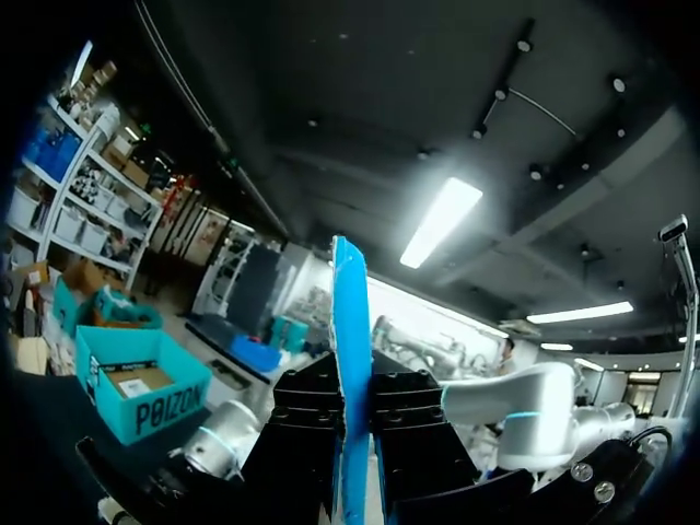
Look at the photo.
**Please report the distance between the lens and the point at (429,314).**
4.43 m

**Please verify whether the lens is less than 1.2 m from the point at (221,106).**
nope

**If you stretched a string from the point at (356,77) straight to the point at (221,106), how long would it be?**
1.50 m

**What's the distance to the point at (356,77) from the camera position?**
1.50 m

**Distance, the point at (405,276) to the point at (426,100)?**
3.46 m

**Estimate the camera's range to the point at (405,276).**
4.55 m

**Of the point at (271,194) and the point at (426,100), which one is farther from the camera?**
the point at (271,194)

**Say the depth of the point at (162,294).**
2.86 m

